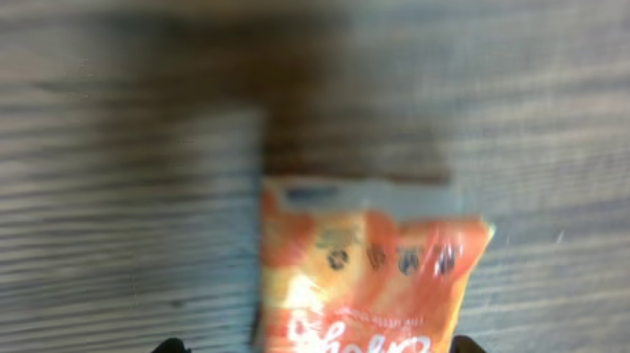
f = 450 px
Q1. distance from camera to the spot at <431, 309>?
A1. 3.8 inches

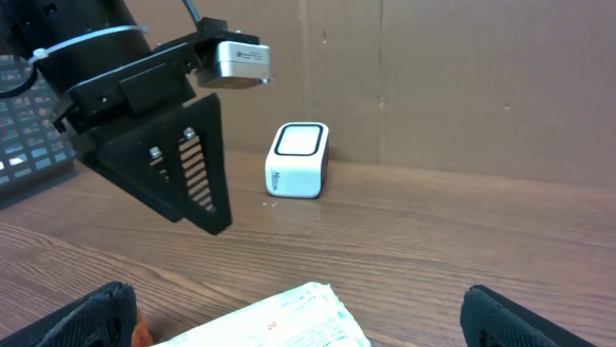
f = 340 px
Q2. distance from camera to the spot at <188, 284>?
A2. 14.8 inches

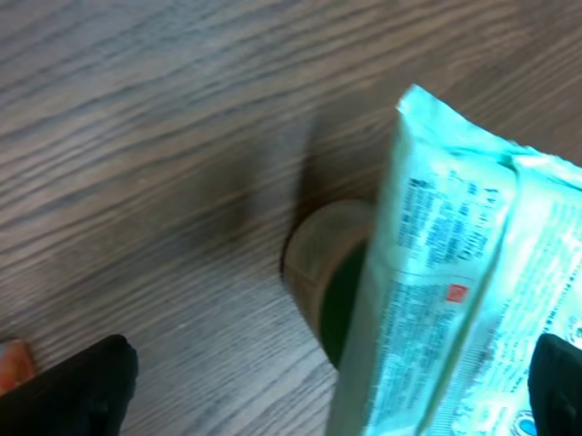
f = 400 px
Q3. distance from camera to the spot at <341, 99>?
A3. 7.5 inches

